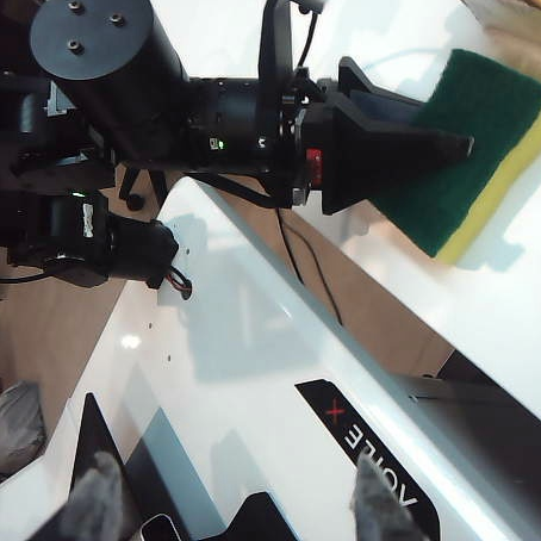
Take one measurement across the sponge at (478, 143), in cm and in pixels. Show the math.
Real size ≈ 10.2 cm
Edges: (421, 249), (518, 72)
Size in the image = √((518 - 421)² + (249 - 72)²) = 202 px
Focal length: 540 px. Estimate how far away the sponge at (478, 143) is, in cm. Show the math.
Distance from the camera = focal length × real size / size in the image = 540 × 10.2 / 202 = 27.3 cm
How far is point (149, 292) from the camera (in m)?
0.57
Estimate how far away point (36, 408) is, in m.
2.95
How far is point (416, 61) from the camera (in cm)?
35.4
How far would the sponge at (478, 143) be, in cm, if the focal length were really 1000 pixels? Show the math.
Distance from the camera = focal length × real size / size in the image = 1000 × 10.2 / 202 = 50.5 cm
